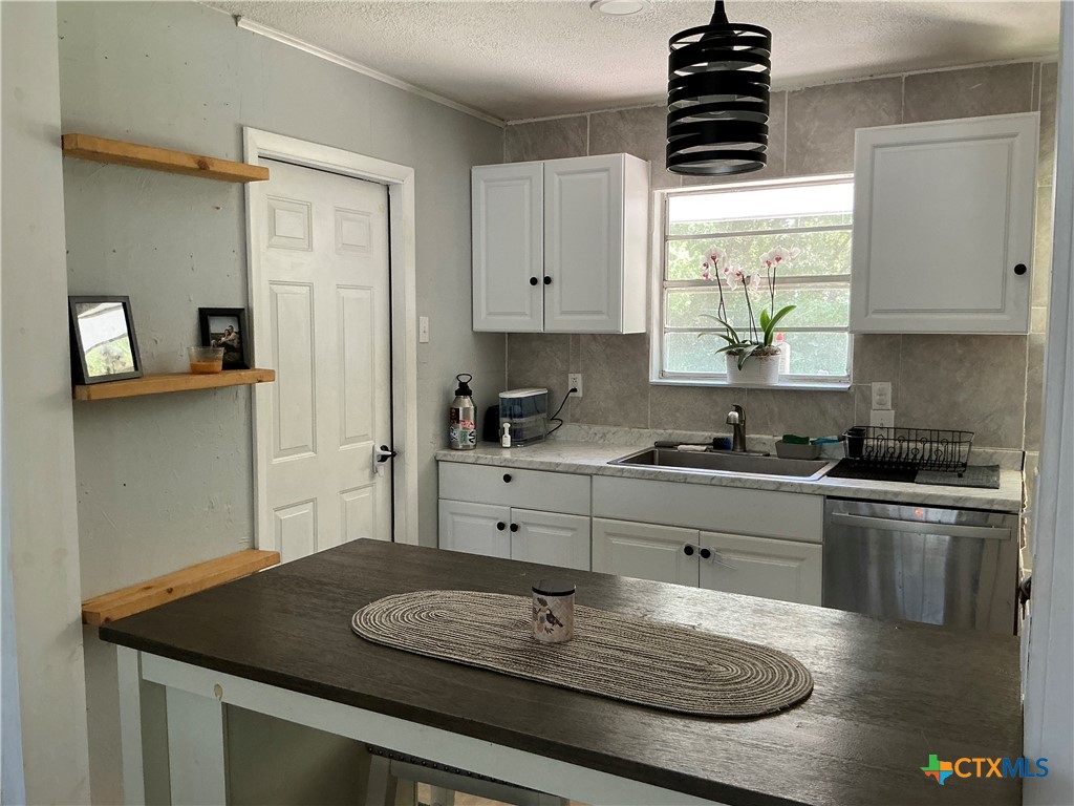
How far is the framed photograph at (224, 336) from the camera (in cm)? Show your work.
Endpoints: (224, 308), (224, 369)
Actual span ≈ 19.3 cm
Span in the image = 369 − 308 = 61 px
Focal length ≈ 870 px
Distance from the camera = focal length × actual span / span in the image = 870 × 19.3 / 61 = 275.3 cm
